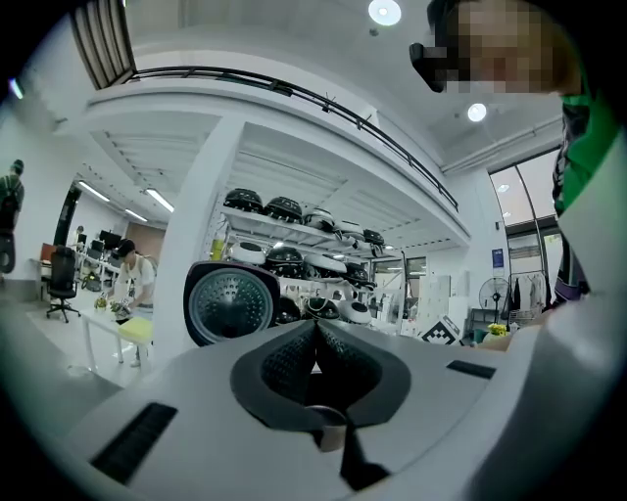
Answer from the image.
Estimate the distance from the camera to the spot at (390, 229). Use feet. Digits only.
Answer:
11.7
Am I right that the spot at (383, 235) is closer to the camera than the spot at (306, 174), or not? Write 1 for yes and 0 for no.
Answer:
0
How far is the spot at (420, 293) from me, looking through this camera in feet? Digits only.
Answer:
12.5
Work out how far the spot at (423, 281) is from the camera's viewpoint. Use feet. Digits only.
Answer:
12.5
In this picture, how far from the camera is the spot at (299, 284) in feet? Digits only.
Answer:
3.6
depth of the spot at (305, 149)
Use feet. Digits only.
Answer:
4.2
